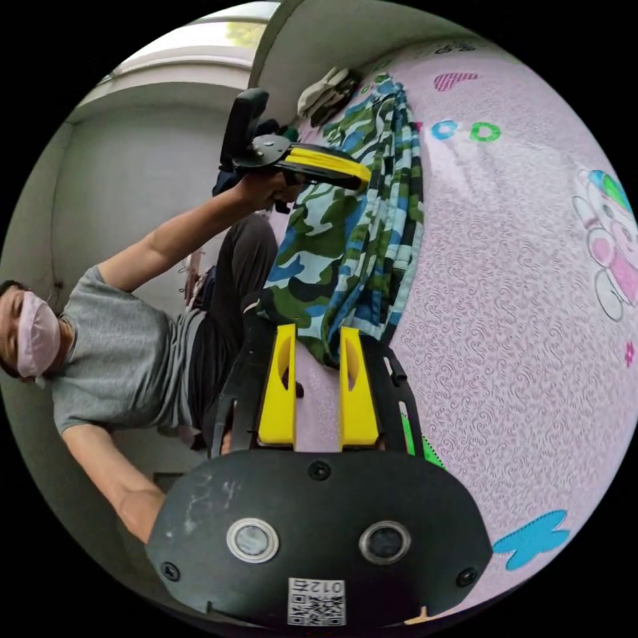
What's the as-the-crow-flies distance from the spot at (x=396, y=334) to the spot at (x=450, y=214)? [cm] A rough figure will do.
The distance is about 15 cm.
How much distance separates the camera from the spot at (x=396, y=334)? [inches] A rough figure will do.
Close to 7 in.
